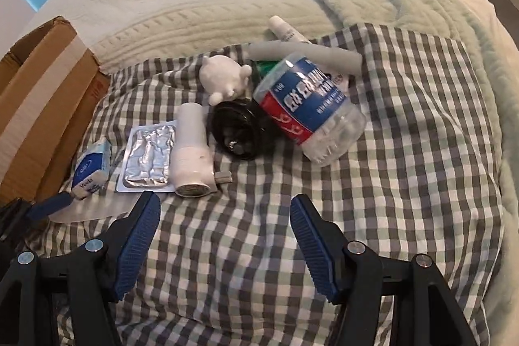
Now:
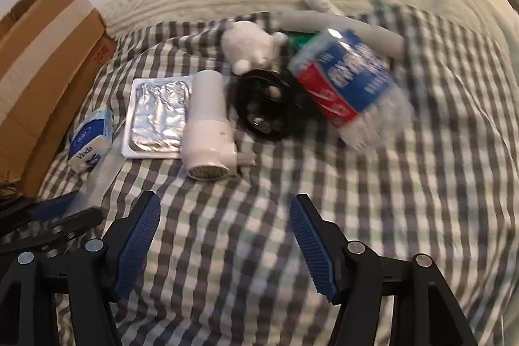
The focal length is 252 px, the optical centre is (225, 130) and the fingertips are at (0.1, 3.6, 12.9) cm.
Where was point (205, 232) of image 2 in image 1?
[193, 240]
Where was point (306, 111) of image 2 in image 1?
[274, 132]
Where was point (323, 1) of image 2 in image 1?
[287, 29]
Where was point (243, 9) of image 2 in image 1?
[217, 43]
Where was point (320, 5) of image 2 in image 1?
[285, 33]
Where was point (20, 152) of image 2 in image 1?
[31, 181]
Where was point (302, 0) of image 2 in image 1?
[270, 30]
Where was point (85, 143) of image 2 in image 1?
[86, 175]
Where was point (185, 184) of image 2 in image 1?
[175, 201]
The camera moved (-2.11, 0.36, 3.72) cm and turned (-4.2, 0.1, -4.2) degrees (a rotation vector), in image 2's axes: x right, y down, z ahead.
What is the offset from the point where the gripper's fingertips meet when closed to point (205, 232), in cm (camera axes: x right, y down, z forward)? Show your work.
Same point in image 1: (193, 240)
Lens distortion: too large to triangulate
Depth ≈ 17.4 cm
Right of the camera ≈ -1.5 cm
Down from the camera ≈ 7.5 cm
Offset = (right, down, depth) − fingertips = (-1.5, 7.5, 17.4) − (0.1, 3.6, 12.9) = (-1.6, 3.9, 4.5) cm
If I closed now, would that point be between the fingertips? no
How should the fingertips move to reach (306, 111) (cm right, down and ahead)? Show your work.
Same point in image 1: (274, 132)
Lens distortion: too large to triangulate
Depth ≈ 19.0 cm
Right of the camera ≈ 6.3 cm
Down from the camera ≈ -1.5 cm
Offset = (right, down, depth) − fingertips = (6.3, -1.5, 19.0) − (0.1, 3.6, 12.9) = (6.2, -5.1, 6.1) cm
If I closed now, would that point be between the fingertips? no
